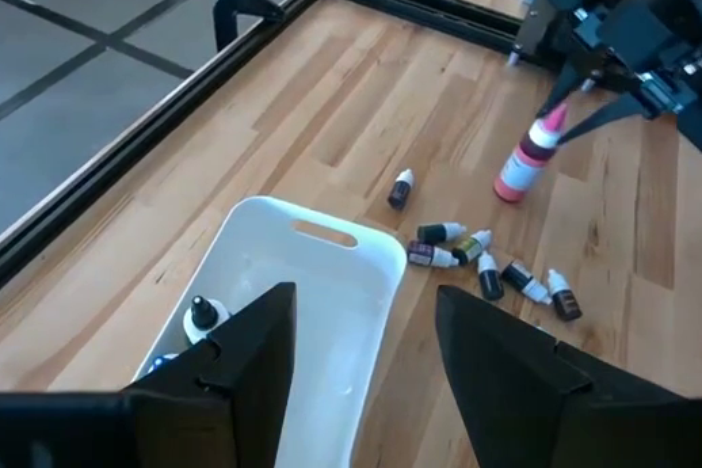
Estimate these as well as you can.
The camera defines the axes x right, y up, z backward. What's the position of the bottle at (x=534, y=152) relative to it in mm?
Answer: (195, 76, -426)
